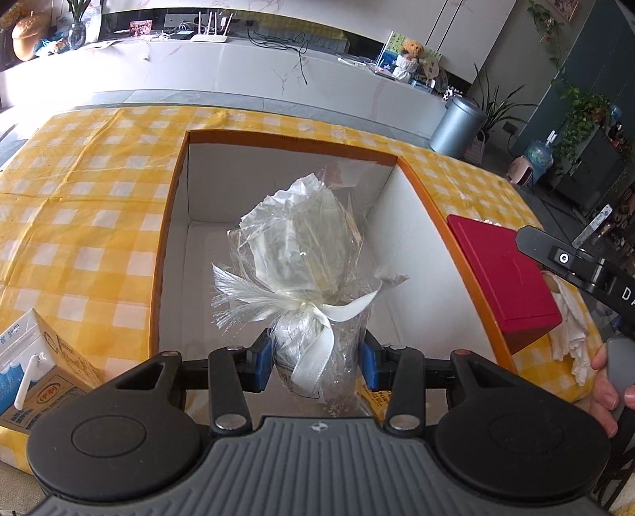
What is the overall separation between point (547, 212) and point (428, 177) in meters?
2.163

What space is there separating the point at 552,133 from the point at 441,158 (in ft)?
7.665

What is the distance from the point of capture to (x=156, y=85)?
4.075 feet

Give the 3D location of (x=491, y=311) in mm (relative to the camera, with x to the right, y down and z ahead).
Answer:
(120, 32, 180)

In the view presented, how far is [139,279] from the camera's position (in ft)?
0.780

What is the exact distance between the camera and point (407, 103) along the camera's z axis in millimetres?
1557

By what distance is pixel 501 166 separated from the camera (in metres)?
1.996

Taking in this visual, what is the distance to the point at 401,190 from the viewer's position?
0.284 metres

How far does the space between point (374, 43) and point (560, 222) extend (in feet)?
6.653

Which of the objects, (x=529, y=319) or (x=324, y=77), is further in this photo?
(x=324, y=77)

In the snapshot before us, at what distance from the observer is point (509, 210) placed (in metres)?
0.572

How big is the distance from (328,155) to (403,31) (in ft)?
5.898

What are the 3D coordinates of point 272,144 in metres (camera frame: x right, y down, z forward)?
(-0.040, -0.107, 0.245)

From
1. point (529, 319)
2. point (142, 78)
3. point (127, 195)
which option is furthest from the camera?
point (142, 78)

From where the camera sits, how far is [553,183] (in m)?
2.091

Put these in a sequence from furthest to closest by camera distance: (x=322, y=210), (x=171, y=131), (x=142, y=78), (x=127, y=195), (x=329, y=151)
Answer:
1. (x=142, y=78)
2. (x=171, y=131)
3. (x=127, y=195)
4. (x=329, y=151)
5. (x=322, y=210)

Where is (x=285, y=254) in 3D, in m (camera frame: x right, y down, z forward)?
(-0.013, -0.004, 0.121)

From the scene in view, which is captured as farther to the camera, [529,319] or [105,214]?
[105,214]

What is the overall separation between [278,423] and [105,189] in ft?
1.189

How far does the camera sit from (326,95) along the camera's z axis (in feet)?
4.883

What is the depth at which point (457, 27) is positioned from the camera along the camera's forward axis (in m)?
1.294

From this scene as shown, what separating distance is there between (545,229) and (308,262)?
2220mm

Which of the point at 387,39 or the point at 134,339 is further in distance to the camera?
the point at 387,39
